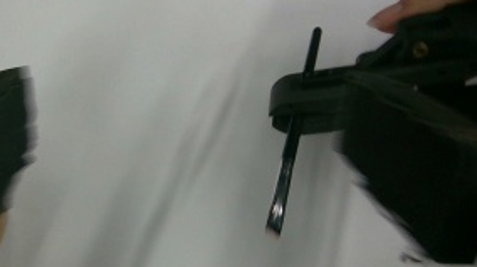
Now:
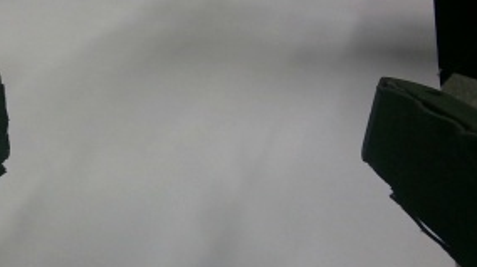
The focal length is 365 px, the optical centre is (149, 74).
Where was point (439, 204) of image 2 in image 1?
on the gripper
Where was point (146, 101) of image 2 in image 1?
[201, 203]
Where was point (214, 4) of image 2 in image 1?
[236, 17]
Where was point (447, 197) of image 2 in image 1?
on the gripper
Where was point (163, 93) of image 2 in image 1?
[215, 186]
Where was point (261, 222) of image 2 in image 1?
out of view
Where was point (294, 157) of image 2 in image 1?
[357, 250]
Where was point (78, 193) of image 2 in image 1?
out of view
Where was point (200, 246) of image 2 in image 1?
out of view
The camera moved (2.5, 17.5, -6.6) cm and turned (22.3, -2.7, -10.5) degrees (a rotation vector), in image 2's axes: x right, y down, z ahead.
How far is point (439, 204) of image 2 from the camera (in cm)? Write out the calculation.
Match in image 1: it moves with the camera, so can't triangulate
Depth: about 7.0 cm
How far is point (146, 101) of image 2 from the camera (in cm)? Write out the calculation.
Match in image 1: (201, 203)
Lens distortion: small
Corrected for the turn = (201, 203) rotated by (-22.3, 2.7, 10.5) degrees = (189, 414)
Parallax in y = 414 - 101 = 313 px
Pixels from centre = 414 - 74 = 340 px
Depth = (focal length * move down - pixels from centre * move ahead) / parallax = (365 * 17.5 - 340 * (-6.6)) / 313 = (6387.5 - (-2244)) / 313 = 8631.5 / 313 = 27.6 cm
